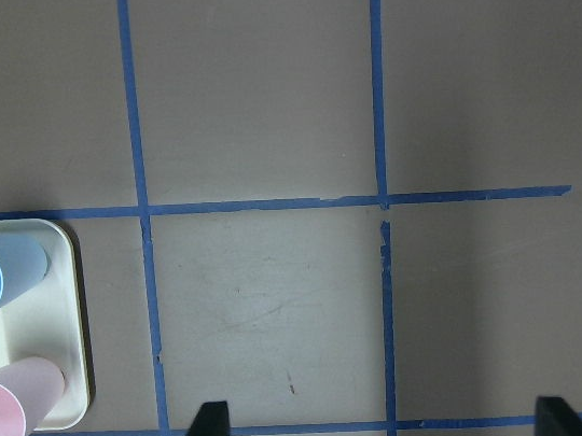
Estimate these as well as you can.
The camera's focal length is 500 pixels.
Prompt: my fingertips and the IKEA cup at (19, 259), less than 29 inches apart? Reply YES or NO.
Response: YES.

